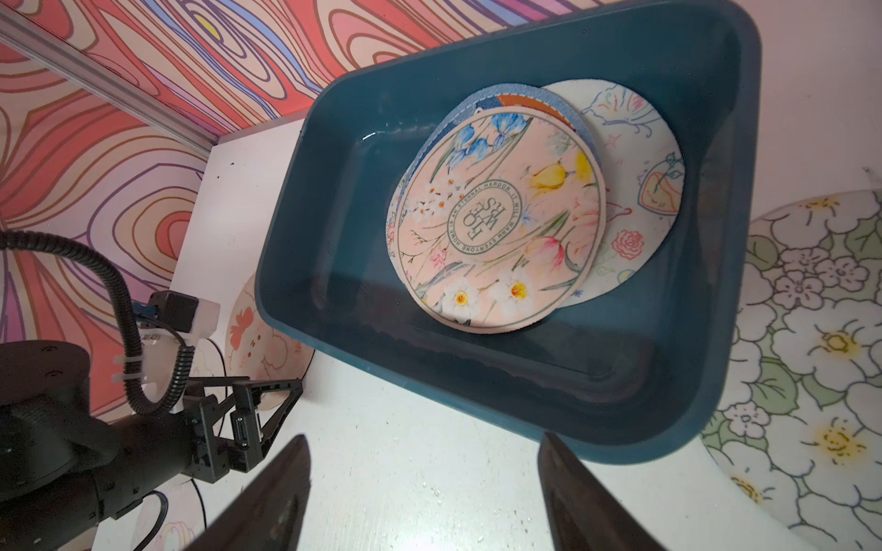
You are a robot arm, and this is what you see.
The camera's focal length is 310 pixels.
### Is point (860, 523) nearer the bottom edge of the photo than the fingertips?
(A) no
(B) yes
(B)

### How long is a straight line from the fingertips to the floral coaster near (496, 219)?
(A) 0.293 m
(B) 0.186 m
(B)

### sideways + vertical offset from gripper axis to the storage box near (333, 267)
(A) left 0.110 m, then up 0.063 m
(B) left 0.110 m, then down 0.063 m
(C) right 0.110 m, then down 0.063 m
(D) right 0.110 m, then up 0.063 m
(B)

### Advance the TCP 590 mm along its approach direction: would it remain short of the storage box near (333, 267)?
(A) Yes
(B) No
(B)

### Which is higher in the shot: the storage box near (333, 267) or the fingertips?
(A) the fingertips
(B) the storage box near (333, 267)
(B)

